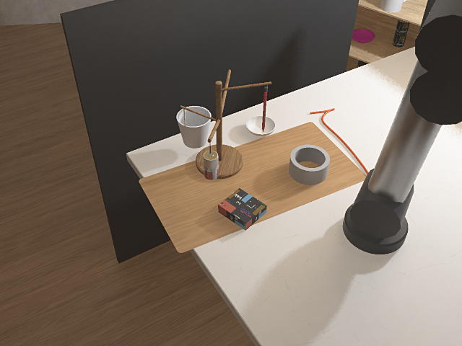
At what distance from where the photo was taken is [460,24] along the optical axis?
2.569 feet

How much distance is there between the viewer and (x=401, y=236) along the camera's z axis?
1164 millimetres

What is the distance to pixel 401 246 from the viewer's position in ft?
3.898

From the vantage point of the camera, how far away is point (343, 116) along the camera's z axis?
1.522 metres

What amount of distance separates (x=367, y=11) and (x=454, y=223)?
160.5 cm

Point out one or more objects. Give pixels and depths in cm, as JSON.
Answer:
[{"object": "box", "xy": [242, 208], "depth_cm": 123.0}, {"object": "battery", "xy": [211, 165], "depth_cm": 117.7}]

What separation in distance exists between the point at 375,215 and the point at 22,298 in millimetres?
1525

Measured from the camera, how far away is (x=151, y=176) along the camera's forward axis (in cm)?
134.1

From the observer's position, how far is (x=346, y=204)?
4.191ft

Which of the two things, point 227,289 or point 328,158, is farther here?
point 328,158

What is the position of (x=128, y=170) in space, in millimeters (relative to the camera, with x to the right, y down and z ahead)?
(-367, -9, 1903)

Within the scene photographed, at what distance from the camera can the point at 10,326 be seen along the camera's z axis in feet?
6.518

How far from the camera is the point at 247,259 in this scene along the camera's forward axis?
1158 millimetres

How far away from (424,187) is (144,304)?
1.195 m

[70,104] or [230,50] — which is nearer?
[230,50]

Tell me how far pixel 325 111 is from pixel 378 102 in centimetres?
17.2

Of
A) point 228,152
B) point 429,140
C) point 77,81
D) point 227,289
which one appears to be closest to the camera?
point 429,140

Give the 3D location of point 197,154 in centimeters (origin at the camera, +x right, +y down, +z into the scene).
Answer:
(-8.7, -4.8, 138.3)
